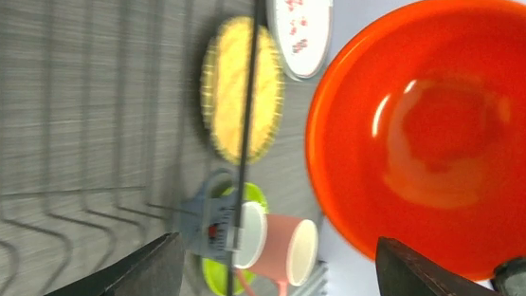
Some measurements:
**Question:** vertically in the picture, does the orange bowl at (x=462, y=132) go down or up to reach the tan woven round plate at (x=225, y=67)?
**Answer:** up

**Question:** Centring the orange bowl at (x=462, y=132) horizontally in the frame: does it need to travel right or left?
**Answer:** left

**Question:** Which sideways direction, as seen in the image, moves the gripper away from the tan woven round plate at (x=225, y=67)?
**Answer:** right

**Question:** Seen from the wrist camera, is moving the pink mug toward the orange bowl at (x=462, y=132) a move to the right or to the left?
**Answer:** right

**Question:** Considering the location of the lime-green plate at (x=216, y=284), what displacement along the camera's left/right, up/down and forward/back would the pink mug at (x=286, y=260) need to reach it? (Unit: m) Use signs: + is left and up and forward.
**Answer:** [0.088, -0.037, 0.041]

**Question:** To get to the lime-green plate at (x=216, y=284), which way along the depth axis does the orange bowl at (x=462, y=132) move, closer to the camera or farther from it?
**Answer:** farther

